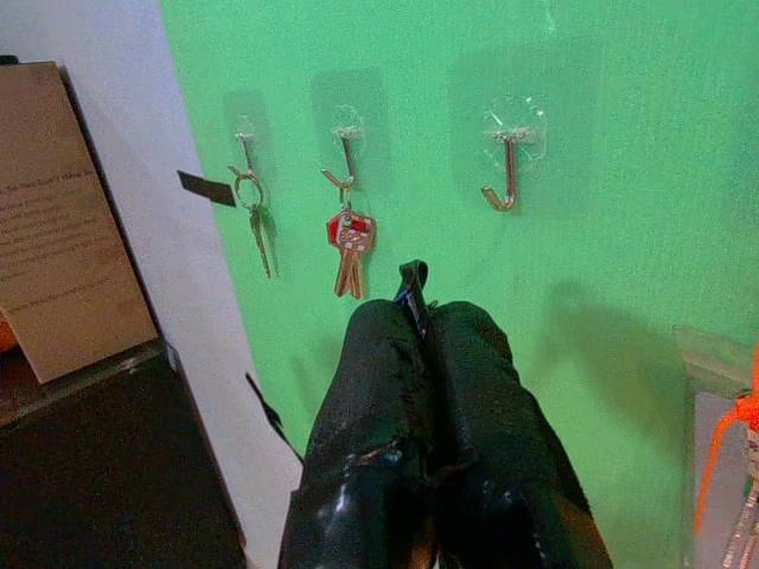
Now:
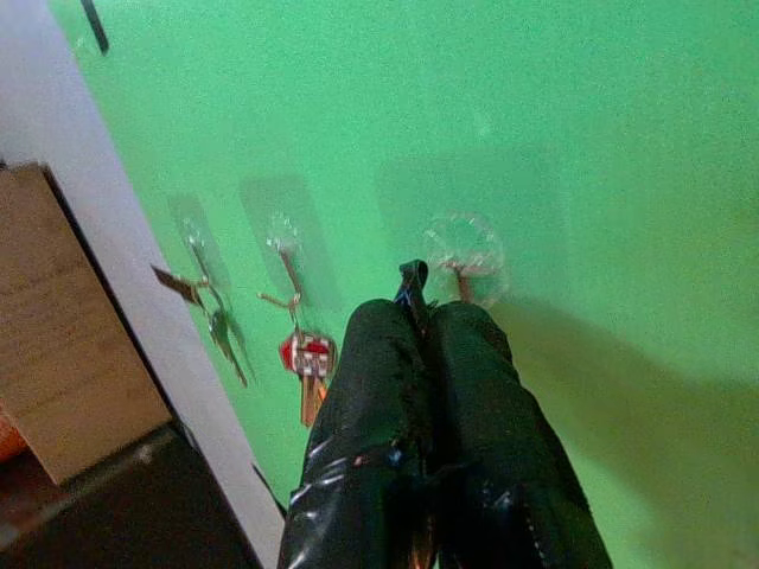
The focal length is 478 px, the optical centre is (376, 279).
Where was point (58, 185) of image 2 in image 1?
[75, 91]
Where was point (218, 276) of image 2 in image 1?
[264, 170]
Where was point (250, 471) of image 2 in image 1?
[242, 381]
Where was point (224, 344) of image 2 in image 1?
[258, 235]
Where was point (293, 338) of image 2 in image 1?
[341, 215]
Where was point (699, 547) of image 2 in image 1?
[650, 342]
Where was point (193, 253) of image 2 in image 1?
[242, 147]
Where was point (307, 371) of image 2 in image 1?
[348, 245]
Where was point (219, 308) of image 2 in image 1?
[258, 202]
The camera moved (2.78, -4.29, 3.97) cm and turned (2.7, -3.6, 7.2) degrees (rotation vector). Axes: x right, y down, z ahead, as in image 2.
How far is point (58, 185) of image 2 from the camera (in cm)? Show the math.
In image 1: (75, 91)
Lens distortion: small
With the camera's turn undone = (75, 91) rotated by (-2.7, 3.6, -7.2) degrees = (101, 158)
Disparity in x = 101 - 58 = 43 px
Pixels from centre = 101 - 376 = -275 px
Depth = (focal length * move right - pixels from centre * move ahead) / disparity = (478 * 2.78 - (-275) * 3.97) / 43 = (1328.84 - (-1091.75)) / 43 = 2420.59 / 43 = 56.3 cm
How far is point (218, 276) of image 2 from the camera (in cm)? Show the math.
In image 1: (264, 170)
Lens distortion: small
With the camera's turn undone = (264, 170) rotated by (-2.7, 3.6, -7.2) degrees = (285, 207)
Disparity in y = 207 - 276 = -69 px
Pixels from centre = 207 - 279 = -72 px
Depth = (focal length * move down - pixels from centre * move ahead) / disparity = (478 * (-4.29) - (-72) * 3.97) / (-69) = (-2050.62 - (-285.84)) / (-69) = -1764.78 / (-69) = 25.6 cm
